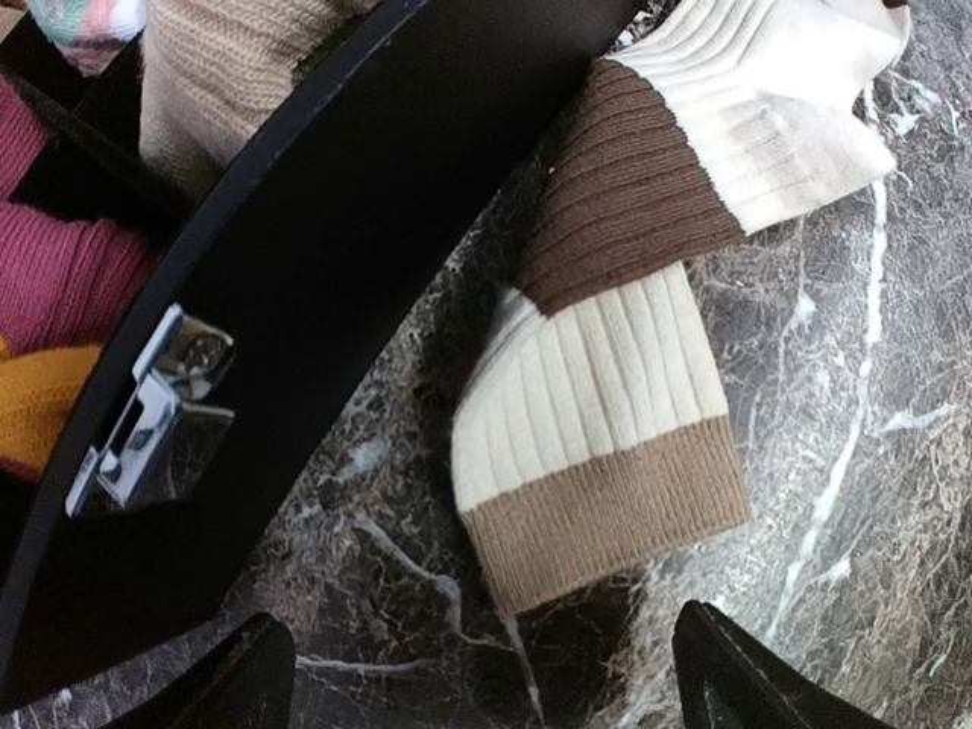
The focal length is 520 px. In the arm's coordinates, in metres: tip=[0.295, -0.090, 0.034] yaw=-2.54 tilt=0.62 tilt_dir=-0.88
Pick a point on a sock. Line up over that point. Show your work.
Sock: pixel (714, 132)
Spot straight below the gripper: (491, 611)
Gap right in the image ≈ 0.061 m
Gap up in the image ≈ 0.117 m
Image right, in the arm's axes = (cos(yaw), sin(yaw)) = (cos(-2.54), sin(-2.54)) = (-0.824, -0.566)
Image up, in the arm's axes = (-sin(yaw), cos(yaw)) = (0.566, -0.824)
Move = gap right · image right + gap up · image up = 0.061 · (-0.824, -0.566) + 0.117 · (0.566, -0.824) = (0.016, -0.131) m
Goal = tip + move = (0.295, -0.090) + (0.016, -0.131) = (0.311, -0.221) m
Length of the move = √(0.016² + (-0.131)²) = 0.132 m
Lined up already (within 0.02 m)? 0.132 ≥ 0.02, so no
